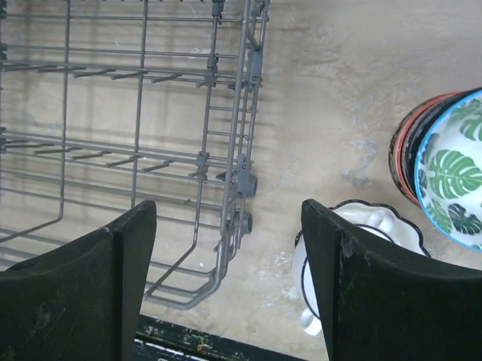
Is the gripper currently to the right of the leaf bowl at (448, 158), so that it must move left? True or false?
False.

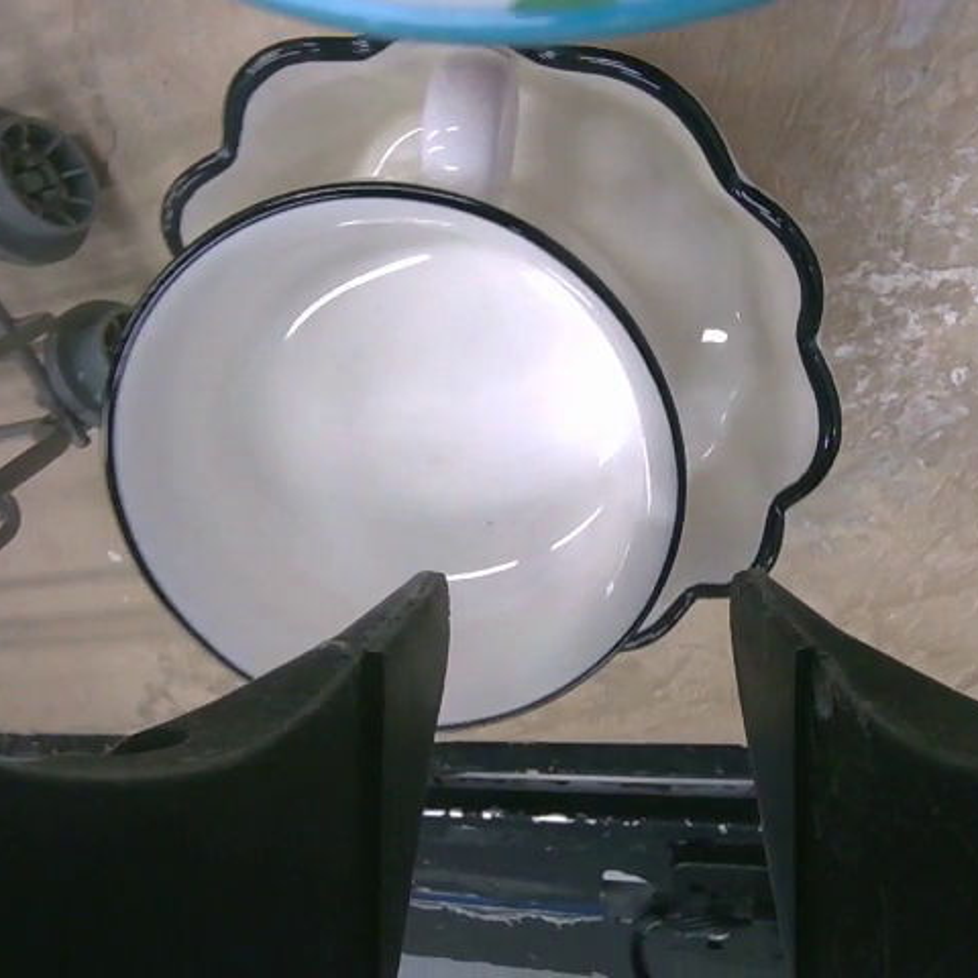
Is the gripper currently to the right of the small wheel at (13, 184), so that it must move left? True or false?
True.

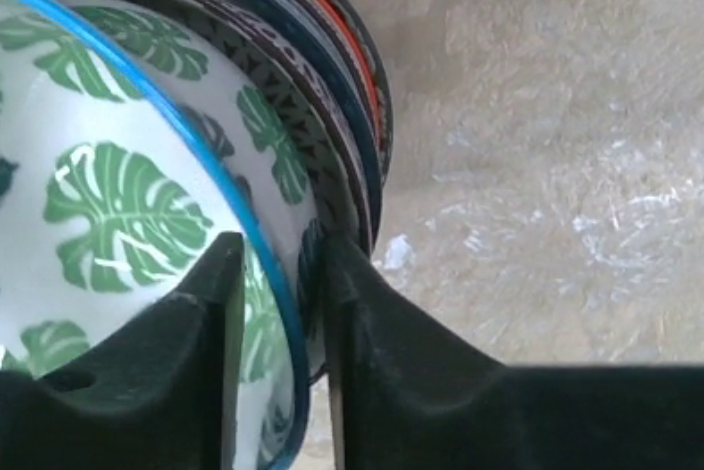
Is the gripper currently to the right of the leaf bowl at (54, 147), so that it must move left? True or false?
True.

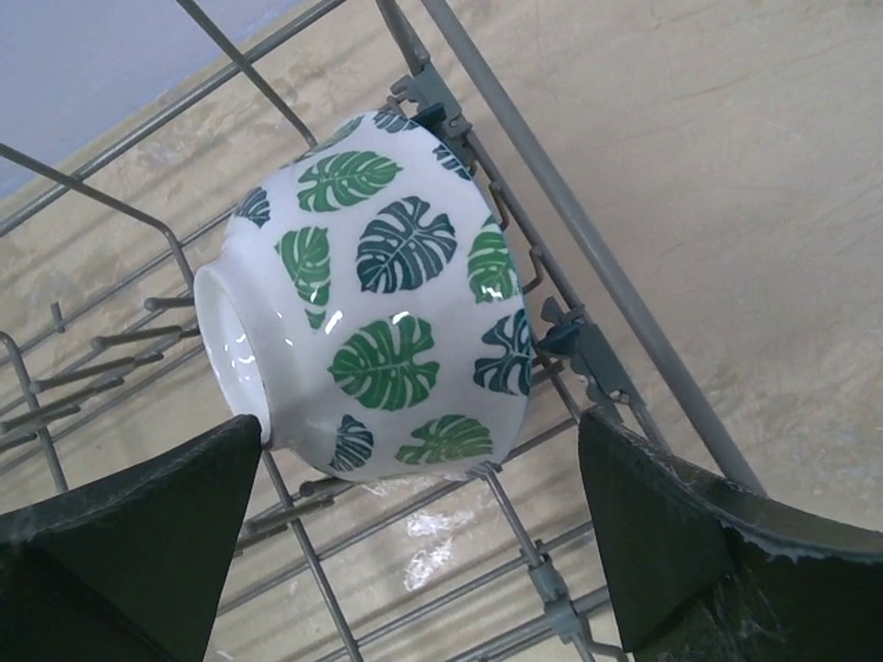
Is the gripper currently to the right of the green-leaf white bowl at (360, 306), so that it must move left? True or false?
True.

